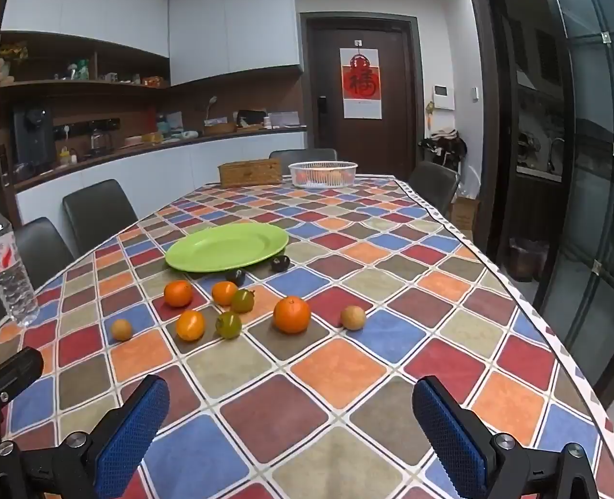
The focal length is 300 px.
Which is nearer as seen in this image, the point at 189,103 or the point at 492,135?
the point at 492,135

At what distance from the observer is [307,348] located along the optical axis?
27.6cm

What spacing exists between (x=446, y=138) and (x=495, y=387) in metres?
2.198

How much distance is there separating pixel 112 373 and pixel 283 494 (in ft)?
0.698

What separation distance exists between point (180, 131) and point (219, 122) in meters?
0.361

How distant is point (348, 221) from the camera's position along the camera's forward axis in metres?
0.653

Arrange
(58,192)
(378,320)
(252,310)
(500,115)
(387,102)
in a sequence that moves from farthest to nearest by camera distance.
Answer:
(387,102) > (500,115) > (58,192) > (252,310) > (378,320)

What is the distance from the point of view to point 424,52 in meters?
1.928

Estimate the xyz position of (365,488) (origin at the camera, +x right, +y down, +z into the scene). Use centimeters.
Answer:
(4.0, 15.0, 14.2)

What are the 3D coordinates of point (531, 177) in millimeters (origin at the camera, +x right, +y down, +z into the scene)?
(1608, -577, 1648)

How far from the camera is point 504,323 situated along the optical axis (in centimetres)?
29.3

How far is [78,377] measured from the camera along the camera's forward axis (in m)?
0.224

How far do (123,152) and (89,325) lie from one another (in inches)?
53.91

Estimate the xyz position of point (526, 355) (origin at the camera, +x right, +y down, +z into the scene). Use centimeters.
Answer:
(23.9, 10.3, 24.0)

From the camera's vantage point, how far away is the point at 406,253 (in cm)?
48.6

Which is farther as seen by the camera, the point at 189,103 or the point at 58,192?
the point at 189,103

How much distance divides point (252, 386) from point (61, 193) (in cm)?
123.2

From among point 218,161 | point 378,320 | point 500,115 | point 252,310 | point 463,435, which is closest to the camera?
point 463,435

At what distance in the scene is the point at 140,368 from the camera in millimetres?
246

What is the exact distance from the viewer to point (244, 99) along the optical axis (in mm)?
2186

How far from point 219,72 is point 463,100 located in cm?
182.3

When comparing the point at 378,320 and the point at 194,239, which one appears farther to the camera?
the point at 194,239

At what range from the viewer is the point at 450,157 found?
196.8cm
